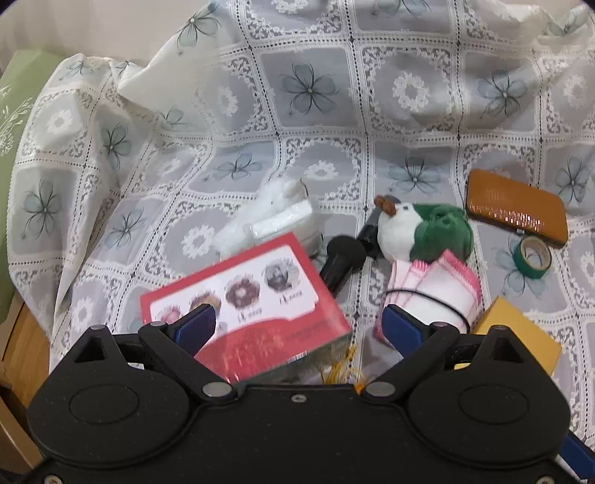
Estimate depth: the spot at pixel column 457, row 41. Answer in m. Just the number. 0.206
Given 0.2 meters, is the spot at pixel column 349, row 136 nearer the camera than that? No.
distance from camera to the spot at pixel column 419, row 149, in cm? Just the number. 31.0
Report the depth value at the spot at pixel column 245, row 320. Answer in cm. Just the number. 17.4
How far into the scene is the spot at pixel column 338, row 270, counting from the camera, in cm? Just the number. 24.0
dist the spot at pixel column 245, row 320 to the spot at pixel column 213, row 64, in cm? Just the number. 30.6
